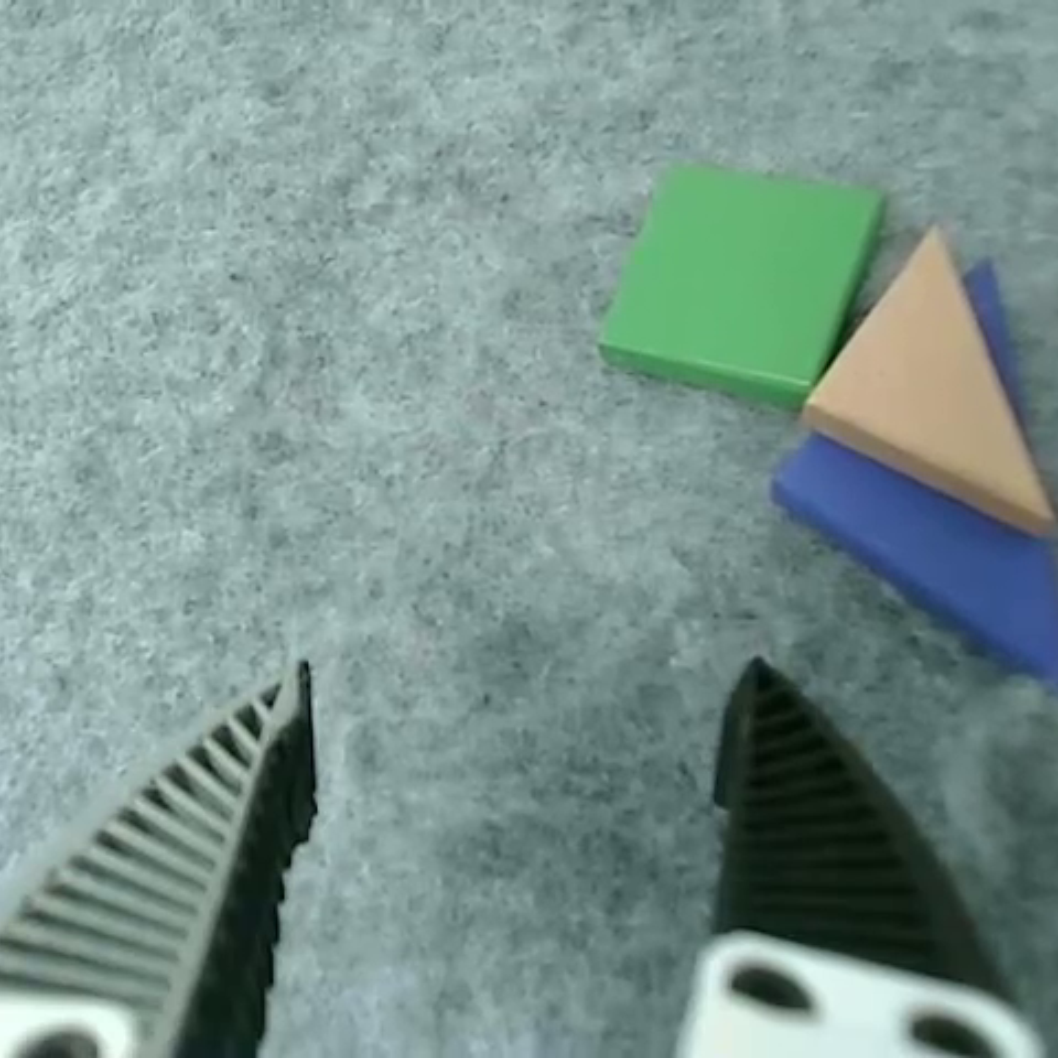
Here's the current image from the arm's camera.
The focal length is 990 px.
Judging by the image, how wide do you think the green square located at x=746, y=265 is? Around 3.6 cm across.
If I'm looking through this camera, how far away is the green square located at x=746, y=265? That's 16.3 cm.
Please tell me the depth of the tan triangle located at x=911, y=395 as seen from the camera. The tan triangle located at x=911, y=395 sits about 14.2 cm away.
